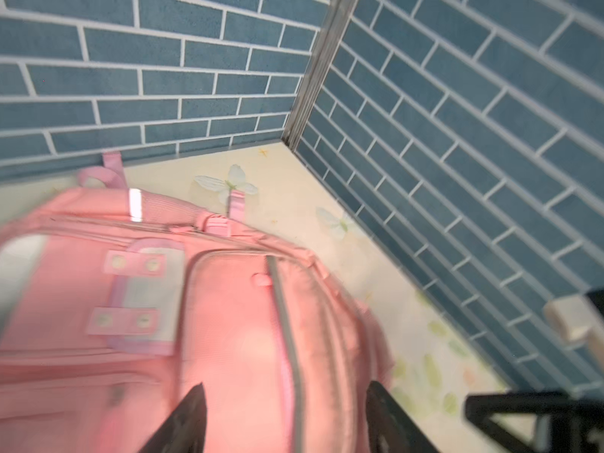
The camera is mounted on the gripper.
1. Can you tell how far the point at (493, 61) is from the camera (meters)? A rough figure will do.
0.40
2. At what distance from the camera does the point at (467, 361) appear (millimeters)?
452
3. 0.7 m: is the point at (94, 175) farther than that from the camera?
no
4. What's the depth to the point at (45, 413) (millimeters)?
166
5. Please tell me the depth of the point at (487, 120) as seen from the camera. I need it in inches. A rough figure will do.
17
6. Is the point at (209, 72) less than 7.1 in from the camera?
no
